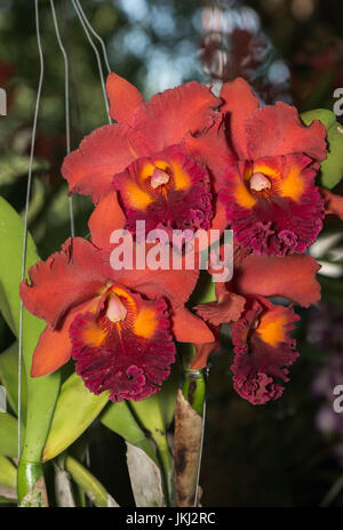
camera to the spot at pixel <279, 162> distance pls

19.4 in.

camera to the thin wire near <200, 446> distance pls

22.3 in.

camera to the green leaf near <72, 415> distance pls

21.5 in.

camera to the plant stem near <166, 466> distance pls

23.6 in.

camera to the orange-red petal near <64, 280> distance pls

19.4 in.

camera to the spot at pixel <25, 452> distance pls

21.1 in.

